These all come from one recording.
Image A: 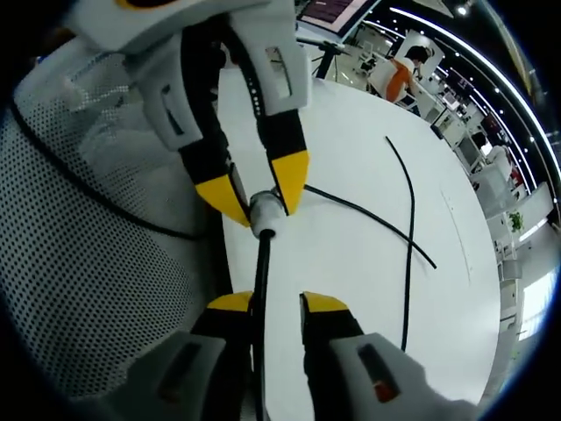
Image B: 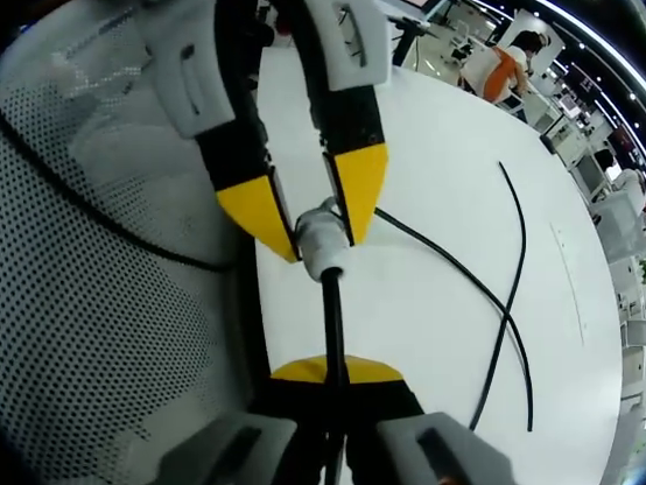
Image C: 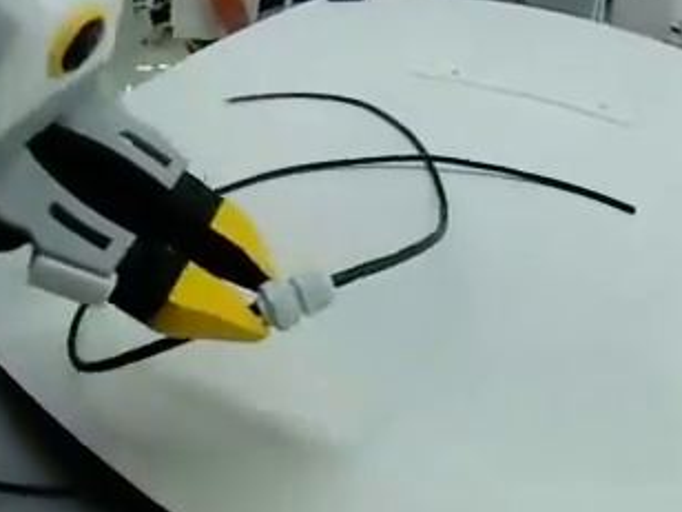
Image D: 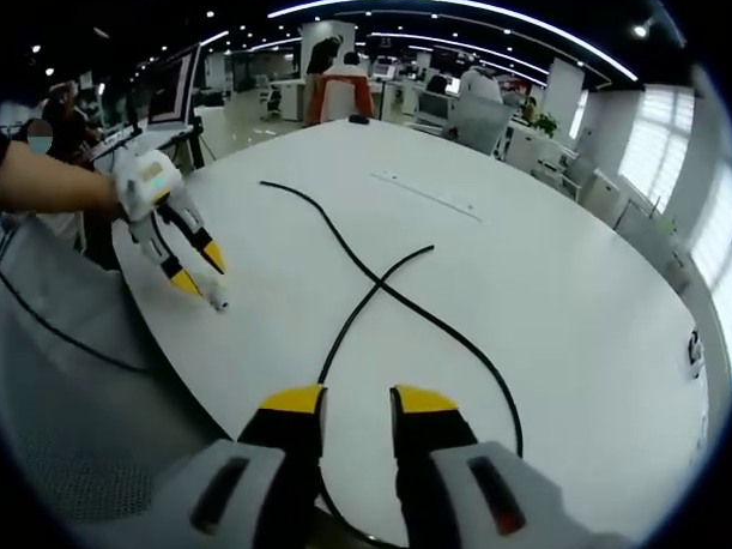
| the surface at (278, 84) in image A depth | 73mm. |
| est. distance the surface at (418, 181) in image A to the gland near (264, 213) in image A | 432mm. |
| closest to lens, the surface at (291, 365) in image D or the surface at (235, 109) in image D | The surface at (291, 365) in image D. |
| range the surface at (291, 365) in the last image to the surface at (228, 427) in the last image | 103mm. |
